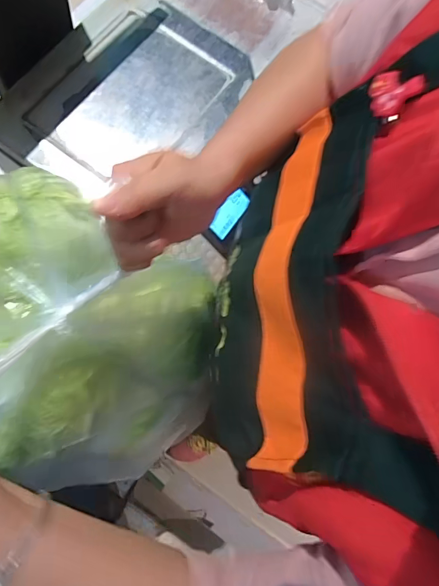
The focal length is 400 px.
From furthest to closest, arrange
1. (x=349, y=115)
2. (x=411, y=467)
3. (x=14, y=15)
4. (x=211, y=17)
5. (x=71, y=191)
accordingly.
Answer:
(x=211, y=17) > (x=14, y=15) > (x=71, y=191) > (x=349, y=115) > (x=411, y=467)

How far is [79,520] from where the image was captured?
0.270 meters

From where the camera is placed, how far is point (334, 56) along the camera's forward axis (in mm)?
320

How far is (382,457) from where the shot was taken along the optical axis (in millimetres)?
204

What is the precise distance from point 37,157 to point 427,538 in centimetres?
54.2

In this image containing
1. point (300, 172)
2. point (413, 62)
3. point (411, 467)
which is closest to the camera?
point (411, 467)

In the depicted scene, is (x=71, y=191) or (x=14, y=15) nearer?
(x=71, y=191)

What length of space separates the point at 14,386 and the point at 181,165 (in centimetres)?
22.7

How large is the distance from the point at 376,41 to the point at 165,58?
15.00 inches

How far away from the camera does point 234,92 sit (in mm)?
572

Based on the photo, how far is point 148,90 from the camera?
1.801 feet

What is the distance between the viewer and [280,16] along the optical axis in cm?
79.4

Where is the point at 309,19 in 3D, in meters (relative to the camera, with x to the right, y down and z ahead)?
(0.170, -0.561, 0.799)

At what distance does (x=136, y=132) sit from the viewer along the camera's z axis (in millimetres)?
533

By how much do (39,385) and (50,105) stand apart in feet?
1.340

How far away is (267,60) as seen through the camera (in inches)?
30.32

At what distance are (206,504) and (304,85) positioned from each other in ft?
3.999

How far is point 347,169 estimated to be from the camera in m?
0.261

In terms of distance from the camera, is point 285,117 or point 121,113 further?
point 121,113

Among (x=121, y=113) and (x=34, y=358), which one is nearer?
(x=34, y=358)

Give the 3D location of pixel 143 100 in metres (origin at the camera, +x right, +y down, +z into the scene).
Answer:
(-0.117, -0.285, 0.546)

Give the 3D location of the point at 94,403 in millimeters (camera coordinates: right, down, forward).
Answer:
(-119, 99, 355)

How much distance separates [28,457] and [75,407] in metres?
0.065
